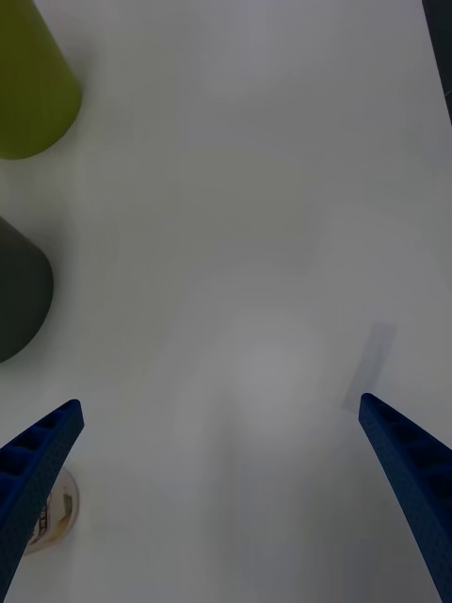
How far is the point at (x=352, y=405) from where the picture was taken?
about 31.3 cm
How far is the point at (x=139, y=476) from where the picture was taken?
about 33.3 cm
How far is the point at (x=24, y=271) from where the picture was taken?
about 36.6 cm
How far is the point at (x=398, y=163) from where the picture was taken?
about 36.8 cm
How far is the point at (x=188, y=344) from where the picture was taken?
about 35.7 cm
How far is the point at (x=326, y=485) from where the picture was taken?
about 30.0 cm
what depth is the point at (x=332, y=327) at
about 33.4 cm
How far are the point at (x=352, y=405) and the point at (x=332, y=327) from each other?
about 6.9 cm
